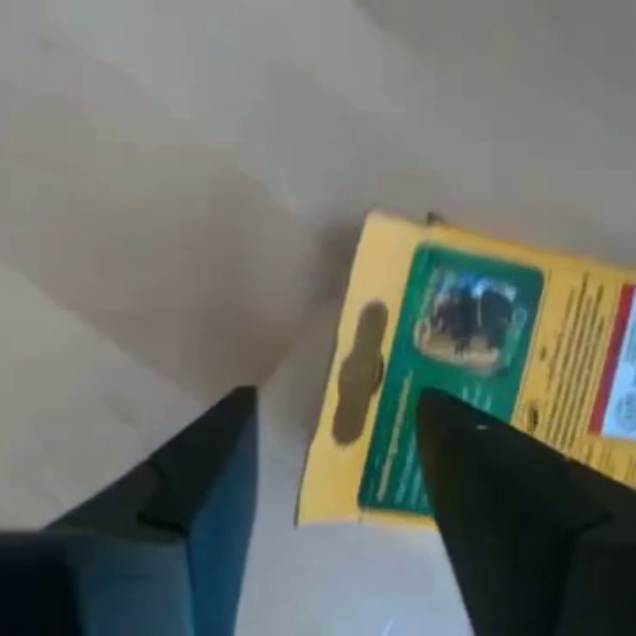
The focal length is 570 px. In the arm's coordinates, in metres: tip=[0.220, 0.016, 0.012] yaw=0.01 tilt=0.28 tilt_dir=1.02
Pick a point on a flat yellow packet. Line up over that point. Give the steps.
Flat yellow packet: pixel (541, 398)
Where the gripper would land: (335, 398)
Offset right in the picture ~ 0.048 m
Offset up in the picture ~ -0.001 m
Picture right, in the arm's axes = (cos(yaw), sin(yaw)) = (cos(0.01), sin(0.01)) = (1.000, 0.010)
Picture up, in the arm's axes = (-sin(yaw), cos(yaw)) = (-0.010, 1.000)
Move = offset right * picture right + offset up * picture up = 0.048 * (1.000, 0.010) + (-0.001) * (-0.010, 1.000) = (0.048, -0.001) m
Target = tip + move = (0.220, 0.016) + (0.048, -0.001) = (0.268, 0.015) m
Distance to move = sqrt(0.048**2 + (-0.001)**2) = 0.048 m
Lined up before the move (within 0.02 m)? 0.048 >= 0.02, so no
